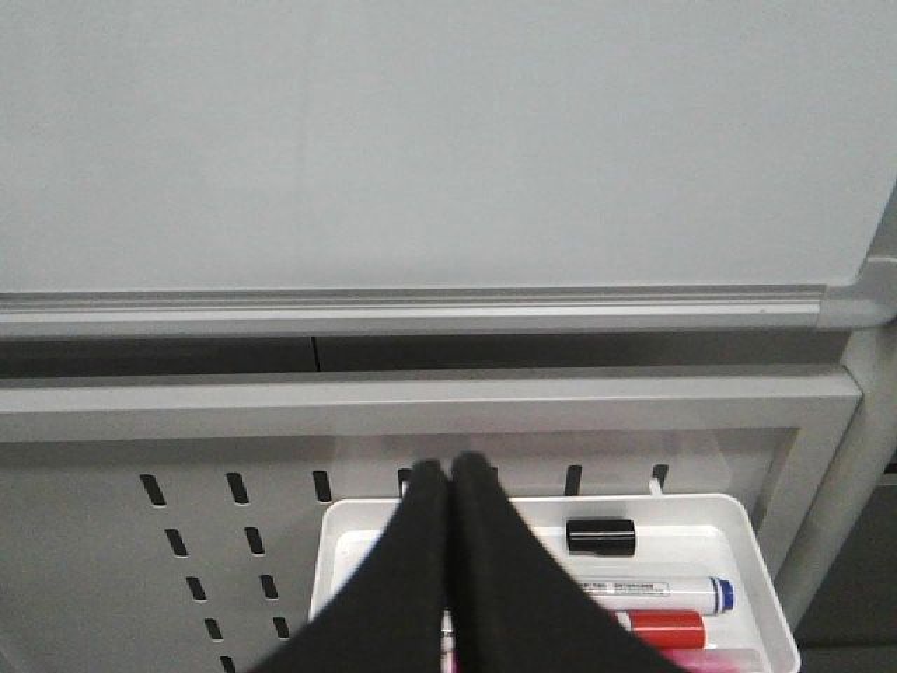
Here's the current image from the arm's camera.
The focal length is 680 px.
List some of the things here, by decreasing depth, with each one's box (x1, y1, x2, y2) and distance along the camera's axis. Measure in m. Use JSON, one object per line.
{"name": "white plastic tray", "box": [310, 494, 800, 673], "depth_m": 0.332}
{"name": "black cylindrical object", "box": [566, 519, 636, 557], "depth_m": 0.329}
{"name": "white marker", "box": [576, 576, 734, 616], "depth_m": 0.305}
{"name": "red marker", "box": [615, 610, 706, 649], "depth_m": 0.291}

